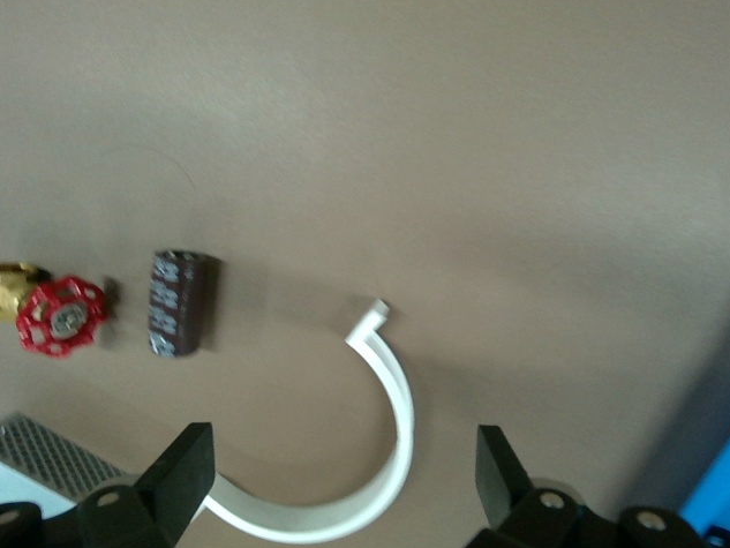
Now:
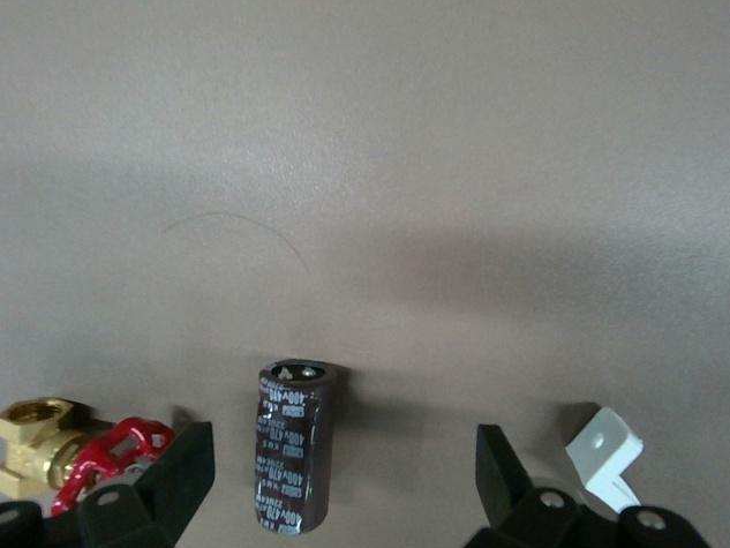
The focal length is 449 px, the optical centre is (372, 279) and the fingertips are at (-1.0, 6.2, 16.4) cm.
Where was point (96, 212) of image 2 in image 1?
[56, 137]
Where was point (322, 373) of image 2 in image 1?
[196, 257]
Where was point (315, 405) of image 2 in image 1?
[187, 275]
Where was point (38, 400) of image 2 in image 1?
[14, 263]
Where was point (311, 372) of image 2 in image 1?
[190, 256]
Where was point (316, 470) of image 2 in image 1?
[188, 318]
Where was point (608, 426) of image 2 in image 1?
[374, 304]
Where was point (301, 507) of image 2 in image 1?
[175, 340]
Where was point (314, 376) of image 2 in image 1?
[191, 259]
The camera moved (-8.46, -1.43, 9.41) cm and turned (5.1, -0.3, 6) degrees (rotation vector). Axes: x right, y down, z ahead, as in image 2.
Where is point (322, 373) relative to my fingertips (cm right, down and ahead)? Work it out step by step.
Same point in image 1: (196, 257)
Lens distortion: small
Without the rotation = (196, 257) rotated by (-5.1, 0.3, -6) degrees = (199, 315)
Parallax in x = 199 − 322 = -123 px
Pixels from centre = 199 − 372 = -173 px
Depth = (focal length × move right − pixels from centre × move ahead) / parallax = (449 × (-8.46) − (-173) × 9.41) / (-123) = (-3798.54 − (-1627.93)) / (-123) = -2170.61 / (-123) = 17.6 cm
Right of the camera = (x − centre x) × depth / focal length = (322 − 372) × 17.6 / 449 = -2.0 cm
Down from the camera = (y − centre y) × depth / focal length = (373 − 279) × 17.6 / 449 = 3.7 cm
From the fingertips = (right, down, depth) − fingertips = (-2.0, 3.7, 17.6) − (-1.0, 6.2, 16.4) = (-1.0, -2.5, 1.2) cm
Between the fingers? no
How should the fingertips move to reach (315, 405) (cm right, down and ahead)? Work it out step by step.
Same point in image 1: (187, 275)
Lens distortion: small
Without the rotation = (187, 275) rotated by (-5.1, 0.3, -6) degrees = (192, 334)
Parallax in x = 192 − 315 = -123 px
Pixels from centre = 192 − 372 = -180 px
Depth = (focal length × move right − pixels from centre × move ahead) / parallax = (449 × (-8.46) − (-180) × 9.41) / (-123) = (-3798.54 − (-1693.8)) / (-123) = -2104.74 / (-123) = 17.1 cm
Right of the camera = (x − centre x) × depth / focal length = (315 − 372) × 17.1 / 449 = -2.2 cm
Down from the camera = (y − centre y) × depth / focal length = (405 − 279) × 17.1 / 449 = 4.8 cm
From the fingertips = (right, down, depth) − fingertips = (-2.2, 4.8, 17.1) − (-1.0, 6.2, 16.4) = (-1.2, -1.4, 0.7) cm
Between the fingers? maybe
